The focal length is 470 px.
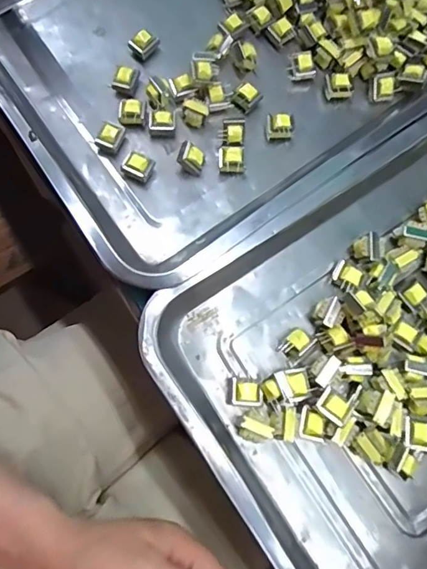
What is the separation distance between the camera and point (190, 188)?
335 mm

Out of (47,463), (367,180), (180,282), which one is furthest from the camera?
(47,463)

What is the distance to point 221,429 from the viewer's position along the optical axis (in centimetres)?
31.2

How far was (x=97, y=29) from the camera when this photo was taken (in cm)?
34.9

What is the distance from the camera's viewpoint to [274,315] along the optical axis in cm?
32.9

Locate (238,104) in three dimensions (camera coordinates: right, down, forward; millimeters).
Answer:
(18, -135, 341)

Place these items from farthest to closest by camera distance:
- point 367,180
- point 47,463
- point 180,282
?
point 47,463 > point 367,180 > point 180,282

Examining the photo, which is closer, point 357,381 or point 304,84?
point 357,381

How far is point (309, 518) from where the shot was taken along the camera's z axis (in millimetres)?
308

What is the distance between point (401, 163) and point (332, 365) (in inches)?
6.06

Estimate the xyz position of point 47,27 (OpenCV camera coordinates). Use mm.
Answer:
(-131, -204, 344)

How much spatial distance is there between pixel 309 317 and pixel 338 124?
0.491 feet

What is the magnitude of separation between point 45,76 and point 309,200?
219mm

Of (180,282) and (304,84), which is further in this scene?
(304,84)

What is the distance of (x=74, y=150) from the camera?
0.332m

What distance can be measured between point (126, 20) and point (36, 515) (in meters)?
0.362

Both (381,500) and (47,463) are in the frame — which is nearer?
(381,500)

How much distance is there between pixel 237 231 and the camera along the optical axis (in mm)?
312

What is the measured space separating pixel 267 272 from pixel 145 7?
22.9cm

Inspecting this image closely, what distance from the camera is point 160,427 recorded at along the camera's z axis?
545 millimetres

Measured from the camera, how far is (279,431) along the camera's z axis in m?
0.302

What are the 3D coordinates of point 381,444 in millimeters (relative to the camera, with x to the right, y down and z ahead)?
(100, 94, 307)

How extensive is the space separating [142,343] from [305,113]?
0.213m
